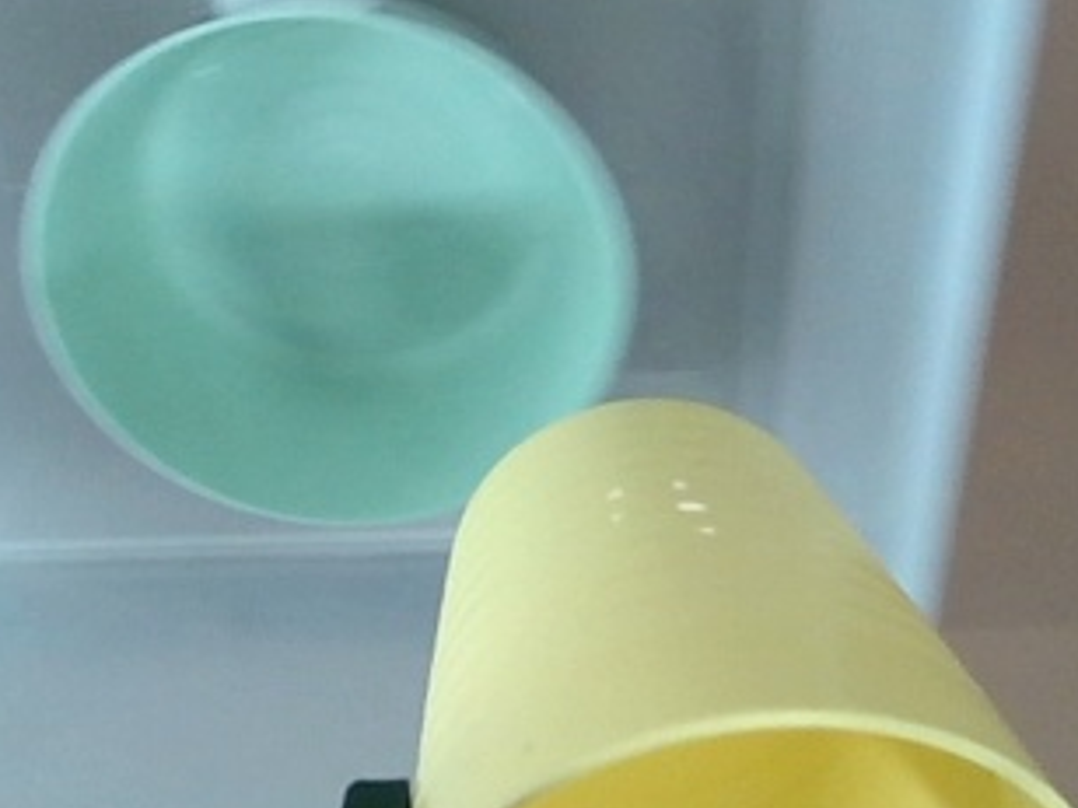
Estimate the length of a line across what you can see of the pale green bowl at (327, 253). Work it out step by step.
Real span: about 12.6 cm
Edges: (103, 425), (544, 92)
Span in the image = sqrt((544 - 103)^2 + (425 - 92)^2) = 553 px
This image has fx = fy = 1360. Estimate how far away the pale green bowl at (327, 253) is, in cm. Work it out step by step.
Depth = focal length * real span / span in the image = 1360 * 12.6 / 553 = 31.0 cm
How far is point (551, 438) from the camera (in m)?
0.191
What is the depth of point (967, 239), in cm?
21.7
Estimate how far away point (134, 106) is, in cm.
30.1
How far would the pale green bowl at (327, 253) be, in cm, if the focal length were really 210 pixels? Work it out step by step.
Depth = focal length * real span / span in the image = 210 * 12.6 / 553 = 4.8 cm
